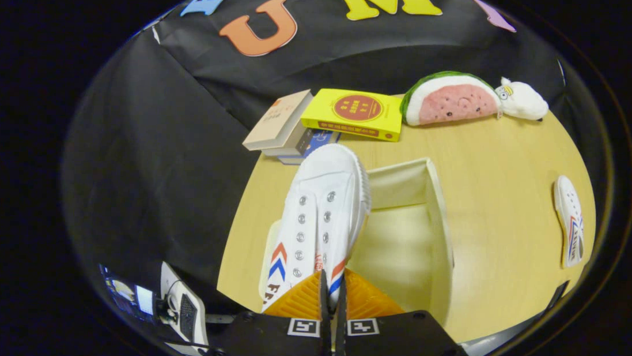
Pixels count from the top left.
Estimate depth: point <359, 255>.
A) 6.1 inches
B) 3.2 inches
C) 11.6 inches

C)

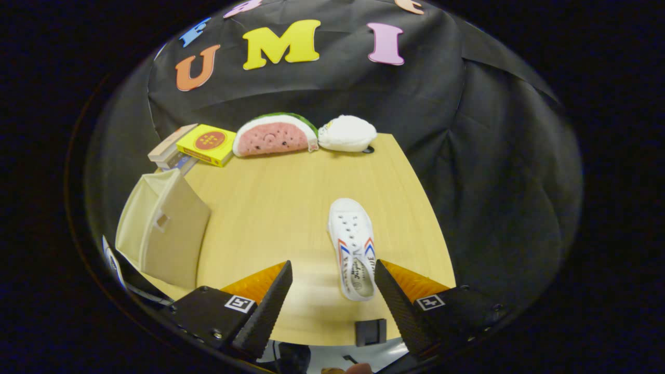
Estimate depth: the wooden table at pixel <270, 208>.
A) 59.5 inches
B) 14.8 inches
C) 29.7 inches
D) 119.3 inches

B)

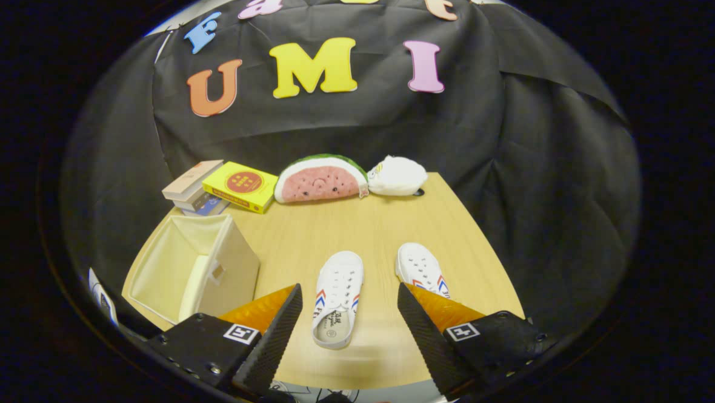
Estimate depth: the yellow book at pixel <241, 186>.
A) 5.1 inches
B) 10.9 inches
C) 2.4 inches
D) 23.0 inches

D)

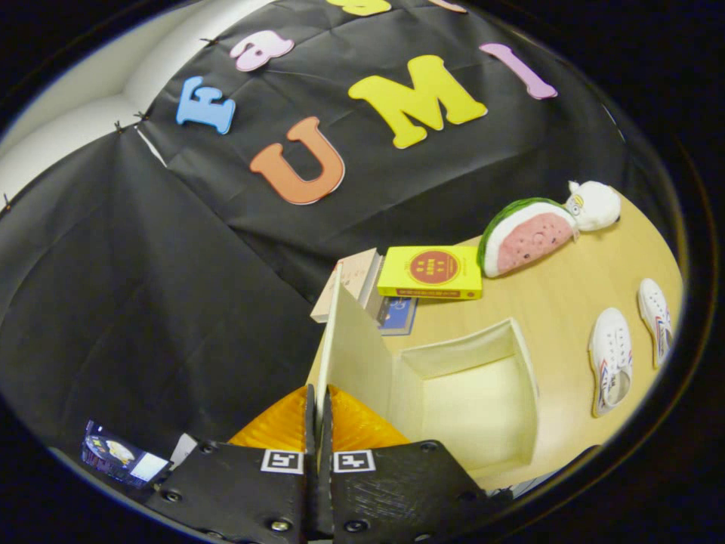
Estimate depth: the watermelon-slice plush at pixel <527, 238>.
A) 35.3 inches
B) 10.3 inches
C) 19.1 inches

C)

